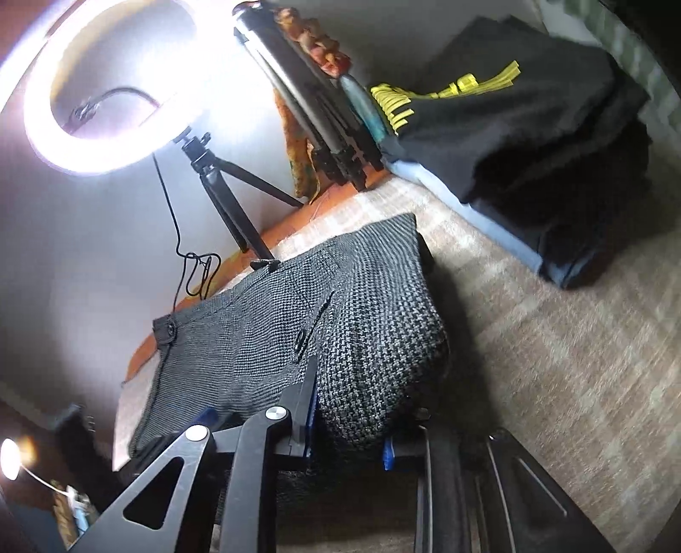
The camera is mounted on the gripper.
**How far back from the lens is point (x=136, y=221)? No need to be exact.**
319 mm

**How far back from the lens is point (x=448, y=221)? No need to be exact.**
208 mm

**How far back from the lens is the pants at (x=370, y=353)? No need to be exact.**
96 mm

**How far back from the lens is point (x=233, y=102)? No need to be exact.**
257 mm

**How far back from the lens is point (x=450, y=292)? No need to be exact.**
171 mm

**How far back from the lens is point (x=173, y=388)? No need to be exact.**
271 mm

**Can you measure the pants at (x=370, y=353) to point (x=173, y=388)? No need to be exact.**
301 mm

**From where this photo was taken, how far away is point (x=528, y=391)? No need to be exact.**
109 mm

